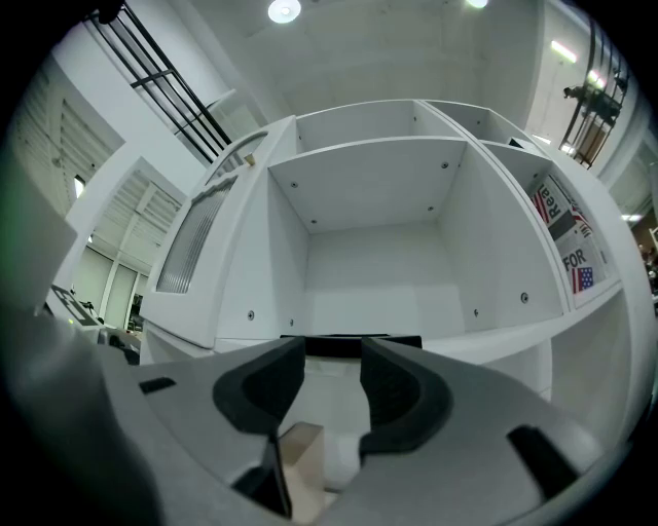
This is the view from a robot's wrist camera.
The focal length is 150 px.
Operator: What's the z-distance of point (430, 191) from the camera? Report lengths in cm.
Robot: 30.9 cm
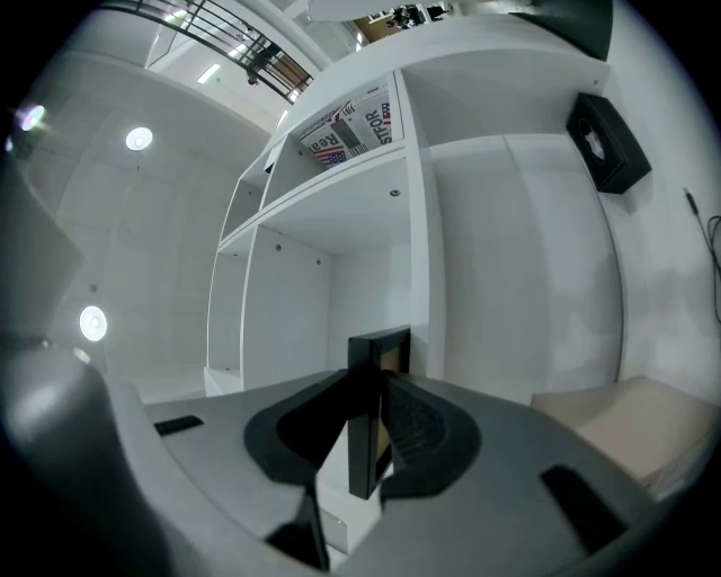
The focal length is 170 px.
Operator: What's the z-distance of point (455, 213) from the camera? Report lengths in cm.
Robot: 37.2 cm
